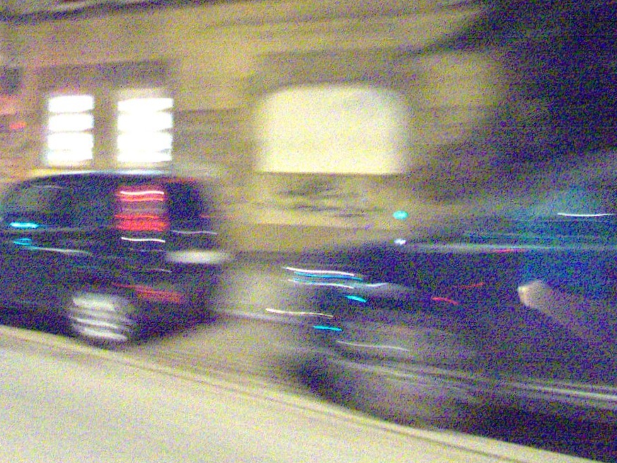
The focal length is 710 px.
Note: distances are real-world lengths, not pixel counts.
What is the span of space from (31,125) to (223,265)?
28.2ft

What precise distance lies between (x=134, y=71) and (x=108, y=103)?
811 mm

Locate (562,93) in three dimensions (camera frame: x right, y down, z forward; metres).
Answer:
(4.59, -2.51, 14.09)

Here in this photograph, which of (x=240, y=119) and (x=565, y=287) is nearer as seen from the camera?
(x=565, y=287)

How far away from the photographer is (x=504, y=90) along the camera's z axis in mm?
11299

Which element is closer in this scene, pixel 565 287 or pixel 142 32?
pixel 565 287

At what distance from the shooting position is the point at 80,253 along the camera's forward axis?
5.93 meters

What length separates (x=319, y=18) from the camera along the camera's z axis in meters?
11.6

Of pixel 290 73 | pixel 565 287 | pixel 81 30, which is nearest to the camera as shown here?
pixel 565 287

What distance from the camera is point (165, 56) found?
12.4 metres

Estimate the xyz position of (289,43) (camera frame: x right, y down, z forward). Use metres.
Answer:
(-0.31, -3.05, 11.77)

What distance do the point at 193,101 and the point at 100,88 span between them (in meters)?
2.05

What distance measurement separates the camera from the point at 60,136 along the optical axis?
1362cm

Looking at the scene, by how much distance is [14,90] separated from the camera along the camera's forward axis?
13372mm

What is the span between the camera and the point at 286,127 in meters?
12.1

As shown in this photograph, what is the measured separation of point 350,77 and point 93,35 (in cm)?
504

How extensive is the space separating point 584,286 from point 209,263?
3361 millimetres

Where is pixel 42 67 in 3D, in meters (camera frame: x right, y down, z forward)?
(-5.28, -3.16, 13.28)

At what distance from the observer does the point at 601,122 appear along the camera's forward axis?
12.8 metres

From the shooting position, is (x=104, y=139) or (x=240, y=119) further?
(x=104, y=139)

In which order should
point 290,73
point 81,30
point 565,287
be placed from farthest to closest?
point 81,30, point 290,73, point 565,287

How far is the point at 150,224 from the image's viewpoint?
604 centimetres

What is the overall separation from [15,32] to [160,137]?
12.6 ft
